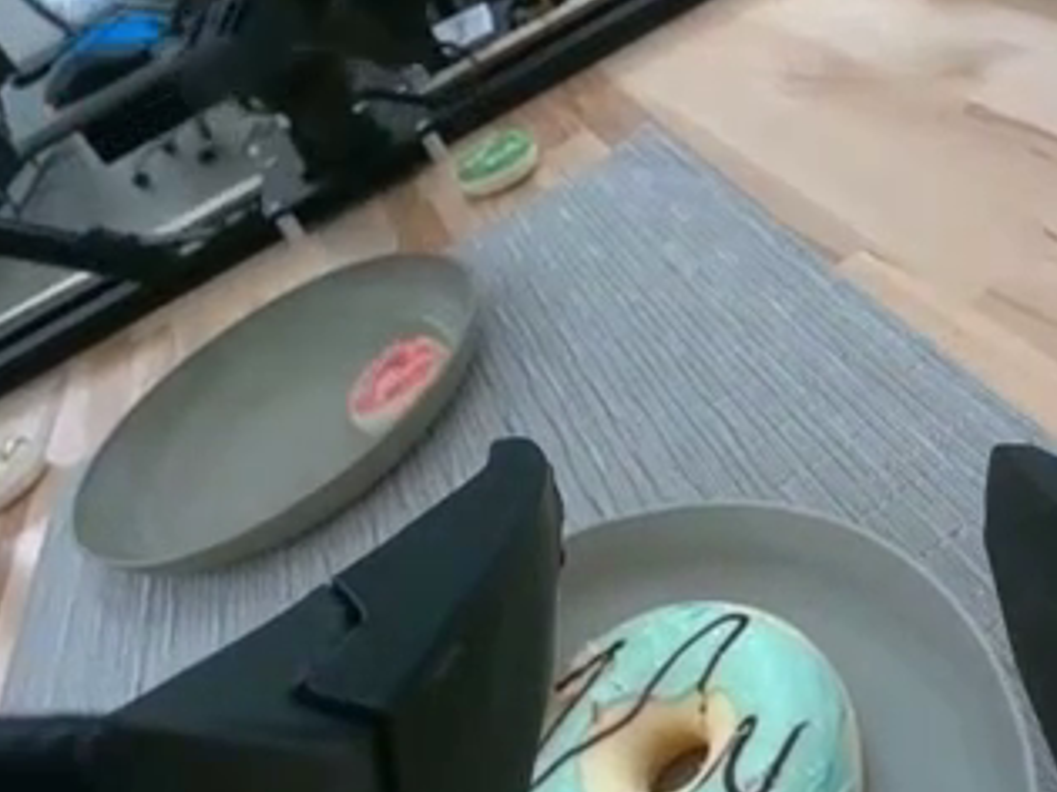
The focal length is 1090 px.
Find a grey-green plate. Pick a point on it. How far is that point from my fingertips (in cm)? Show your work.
Where the fingertips would meet: at (776, 484), depth ≈ 10.9 cm
Grey-green plate: at (233, 461), depth ≈ 47.5 cm
Forward = object depth - fingertip depth = 47.5 - 10.9 = 36.6 cm
Right of the fingertips ≈ -20.2 cm
Down from the fingertips ≈ 5.3 cm
Total distance = sqrt(forward^2 + right^2 + down^2) = sqrt(36.6^2 + (-20.2)^2 + 5.3^2) = 42.1 cm
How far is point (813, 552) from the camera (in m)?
0.292
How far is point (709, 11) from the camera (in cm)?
73.7
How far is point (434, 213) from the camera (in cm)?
64.3
